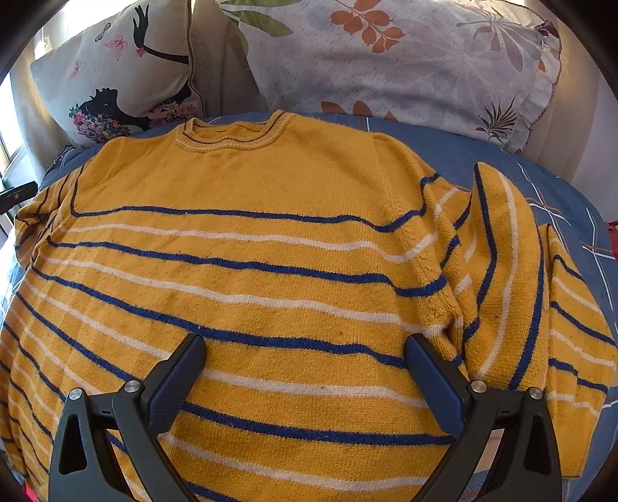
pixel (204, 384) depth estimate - 0.094m.
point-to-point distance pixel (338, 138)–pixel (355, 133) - 0.020m.
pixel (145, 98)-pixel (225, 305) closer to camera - Pixel (225, 305).
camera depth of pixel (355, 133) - 0.187m.
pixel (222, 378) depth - 0.097m.
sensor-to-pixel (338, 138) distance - 0.183m.
